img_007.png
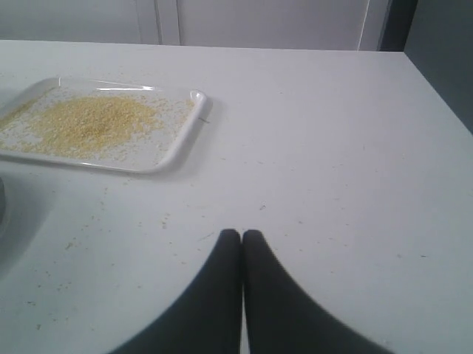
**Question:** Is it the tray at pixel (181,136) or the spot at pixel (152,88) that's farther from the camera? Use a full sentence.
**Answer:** Of the tray at pixel (181,136) and the spot at pixel (152,88), the one farther from the camera is the spot at pixel (152,88).

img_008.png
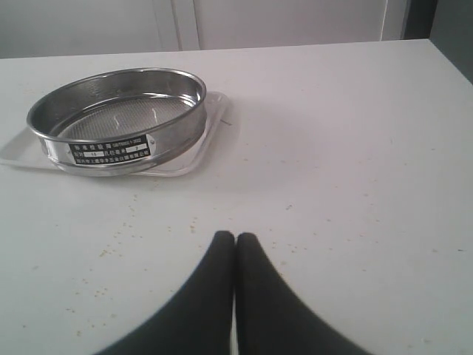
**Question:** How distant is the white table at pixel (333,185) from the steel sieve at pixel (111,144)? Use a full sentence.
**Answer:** A string stretched from the steel sieve at pixel (111,144) to the white table at pixel (333,185) would measure 22.8 centimetres.

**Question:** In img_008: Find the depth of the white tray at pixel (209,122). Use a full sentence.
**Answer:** The distance from the camera to the white tray at pixel (209,122) comes out to 47.8 centimetres.

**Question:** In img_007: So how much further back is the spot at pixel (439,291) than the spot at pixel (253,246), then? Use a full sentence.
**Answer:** Measured from the camera, the spot at pixel (439,291) sits behind the spot at pixel (253,246) by 17.2 centimetres.

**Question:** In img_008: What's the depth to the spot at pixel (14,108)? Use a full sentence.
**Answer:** The depth of the spot at pixel (14,108) is 58.2 centimetres.

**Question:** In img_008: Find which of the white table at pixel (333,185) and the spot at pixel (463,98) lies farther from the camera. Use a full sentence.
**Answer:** For the white table at pixel (333,185) versus the spot at pixel (463,98), the deeper object is the spot at pixel (463,98).

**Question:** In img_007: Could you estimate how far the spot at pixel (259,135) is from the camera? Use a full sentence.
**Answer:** The spot at pixel (259,135) appears at a camera distance of 44.6 centimetres.

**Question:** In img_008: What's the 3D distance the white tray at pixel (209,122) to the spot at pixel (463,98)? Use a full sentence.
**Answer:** The actual distance between the white tray at pixel (209,122) and the spot at pixel (463,98) is close to 33.1 centimetres.

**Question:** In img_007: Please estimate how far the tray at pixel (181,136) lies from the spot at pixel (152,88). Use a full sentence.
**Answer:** Between the tray at pixel (181,136) and the spot at pixel (152,88), the distance is 13.9 centimetres.

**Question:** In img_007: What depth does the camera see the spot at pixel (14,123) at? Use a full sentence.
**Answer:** The distance between the lens and the spot at pixel (14,123) is 45.8 centimetres.

